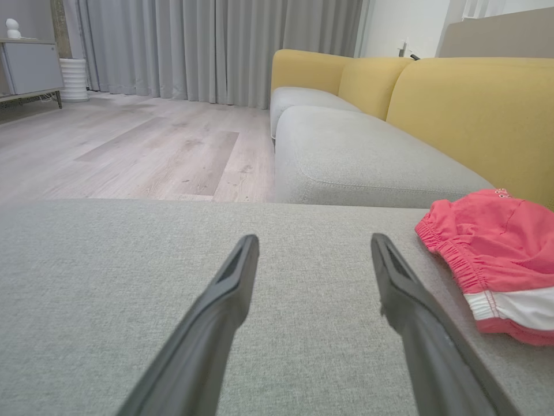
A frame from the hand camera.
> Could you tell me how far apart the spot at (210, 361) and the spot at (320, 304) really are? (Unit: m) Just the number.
0.161
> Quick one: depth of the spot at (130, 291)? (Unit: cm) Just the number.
23.1
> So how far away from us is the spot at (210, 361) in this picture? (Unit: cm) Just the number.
7.4
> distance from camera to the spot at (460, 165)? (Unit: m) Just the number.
0.806
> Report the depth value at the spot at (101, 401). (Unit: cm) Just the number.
15.7
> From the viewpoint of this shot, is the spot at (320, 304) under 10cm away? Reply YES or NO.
NO.
